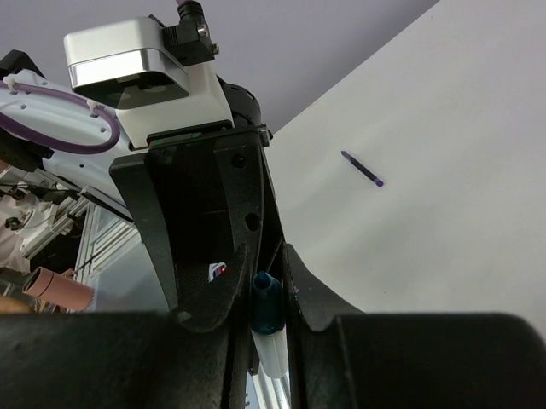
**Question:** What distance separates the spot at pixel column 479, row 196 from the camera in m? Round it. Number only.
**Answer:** 0.41

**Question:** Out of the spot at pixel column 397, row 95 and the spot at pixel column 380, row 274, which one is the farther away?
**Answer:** spot at pixel column 397, row 95

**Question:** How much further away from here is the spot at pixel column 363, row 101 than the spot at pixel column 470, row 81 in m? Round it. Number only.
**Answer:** 0.12

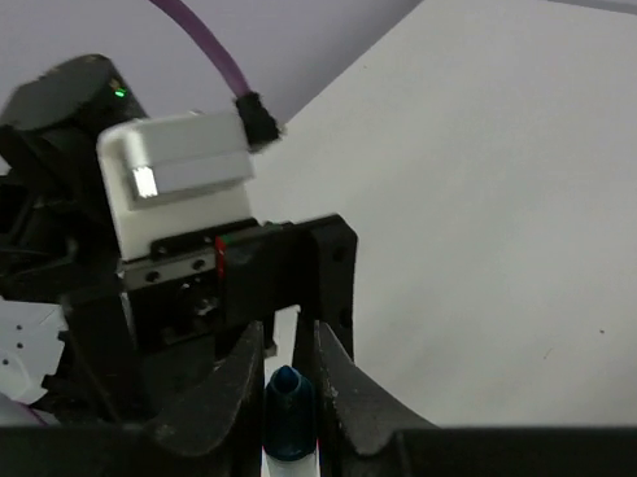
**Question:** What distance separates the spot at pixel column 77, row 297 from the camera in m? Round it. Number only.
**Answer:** 0.18

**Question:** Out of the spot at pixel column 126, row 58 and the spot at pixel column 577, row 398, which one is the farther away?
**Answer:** spot at pixel column 126, row 58

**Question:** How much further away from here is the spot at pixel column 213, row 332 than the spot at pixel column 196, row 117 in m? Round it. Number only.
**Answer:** 0.05

